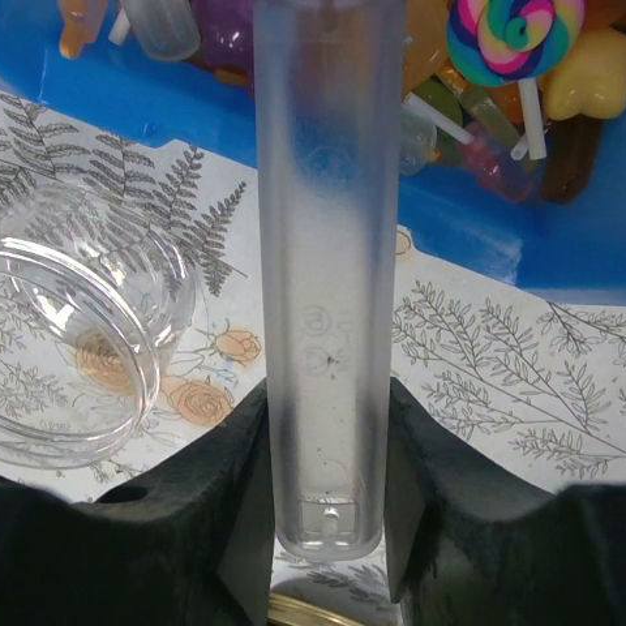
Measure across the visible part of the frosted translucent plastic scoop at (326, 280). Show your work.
True size ≈ 2.3 cm
Edge pixels: (265, 280), (391, 280)
Apparent size = 391 - 265 = 126 px
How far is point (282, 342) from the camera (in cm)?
11.0
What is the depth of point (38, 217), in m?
0.214
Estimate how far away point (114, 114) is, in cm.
13.4
